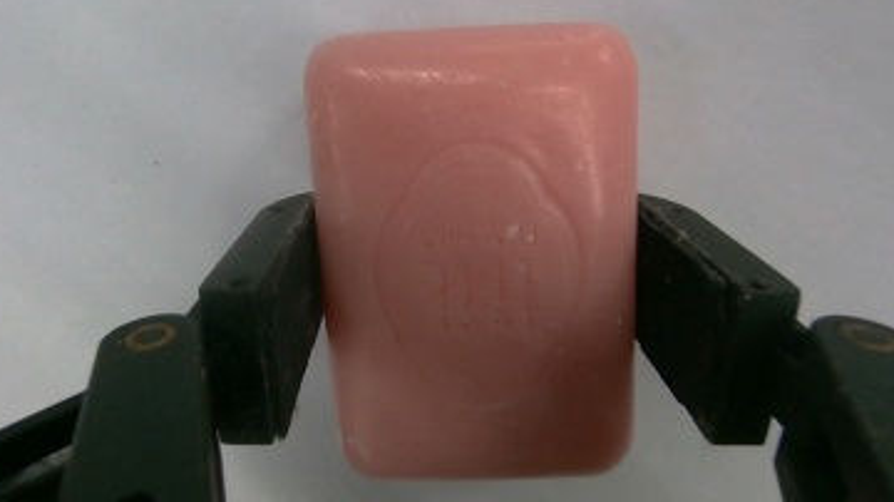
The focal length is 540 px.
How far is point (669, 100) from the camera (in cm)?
10.4
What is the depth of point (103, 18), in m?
0.107
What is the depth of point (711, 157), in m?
0.105
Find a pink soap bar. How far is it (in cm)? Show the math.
Pixel: (470, 120)
Endpoints: (321, 250), (634, 250)
Span in pixels = 634 - 321 = 313 px
Real span: about 4.6 cm
Distance from the camera = focal length * real span / span in pixels = 540 * 4.6 / 313 = 7.9 cm
